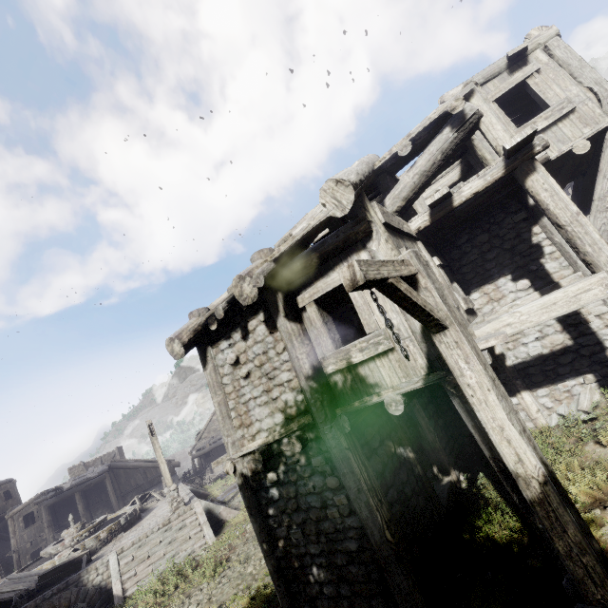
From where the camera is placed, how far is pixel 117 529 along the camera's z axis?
646 inches

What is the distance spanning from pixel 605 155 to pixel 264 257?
26.0 feet

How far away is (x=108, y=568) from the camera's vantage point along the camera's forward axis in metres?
13.0

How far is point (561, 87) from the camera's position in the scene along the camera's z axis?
23.3ft

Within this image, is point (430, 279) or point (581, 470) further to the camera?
point (581, 470)

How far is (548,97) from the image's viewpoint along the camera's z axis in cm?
722

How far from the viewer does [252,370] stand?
6453 millimetres

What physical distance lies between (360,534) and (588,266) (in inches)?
239

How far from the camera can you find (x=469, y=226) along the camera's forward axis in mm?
8227

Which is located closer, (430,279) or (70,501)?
(430,279)

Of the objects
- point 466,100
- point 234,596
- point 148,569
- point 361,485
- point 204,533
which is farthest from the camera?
point 204,533

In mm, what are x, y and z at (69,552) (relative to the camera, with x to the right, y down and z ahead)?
(-11061, 11734, 14359)

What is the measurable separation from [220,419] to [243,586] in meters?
6.03

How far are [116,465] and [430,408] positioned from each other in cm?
3322

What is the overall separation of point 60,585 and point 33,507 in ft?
61.2

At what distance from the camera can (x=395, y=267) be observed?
114 inches

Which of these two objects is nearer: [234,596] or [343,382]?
[343,382]

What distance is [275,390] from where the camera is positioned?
6070mm

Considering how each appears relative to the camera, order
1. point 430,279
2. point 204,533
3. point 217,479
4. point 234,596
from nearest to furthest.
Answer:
point 430,279, point 234,596, point 204,533, point 217,479

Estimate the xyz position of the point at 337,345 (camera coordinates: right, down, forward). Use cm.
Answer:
(62, 76, 556)

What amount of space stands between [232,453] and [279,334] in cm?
292

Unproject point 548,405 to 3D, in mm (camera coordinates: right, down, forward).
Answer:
(5947, 2460, 7391)

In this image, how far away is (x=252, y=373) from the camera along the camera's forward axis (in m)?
6.45
